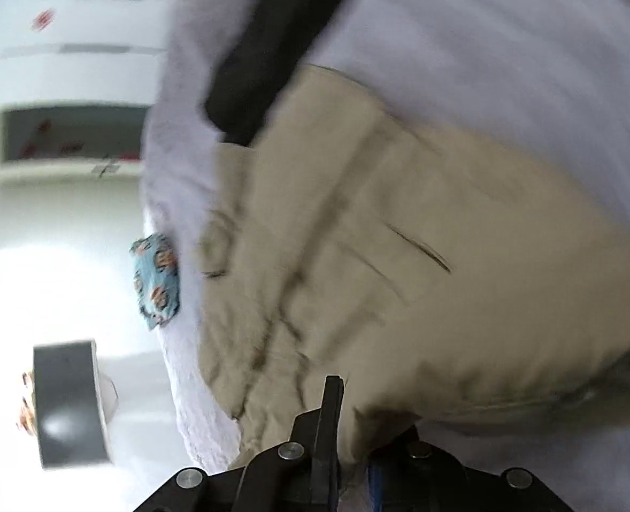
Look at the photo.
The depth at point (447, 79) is 23 cm.
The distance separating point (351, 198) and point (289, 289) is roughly 12 cm.
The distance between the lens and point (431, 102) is 25 cm.
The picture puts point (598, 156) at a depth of 14 cm.
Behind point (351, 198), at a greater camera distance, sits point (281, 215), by 7 cm.
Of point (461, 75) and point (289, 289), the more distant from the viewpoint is point (289, 289).
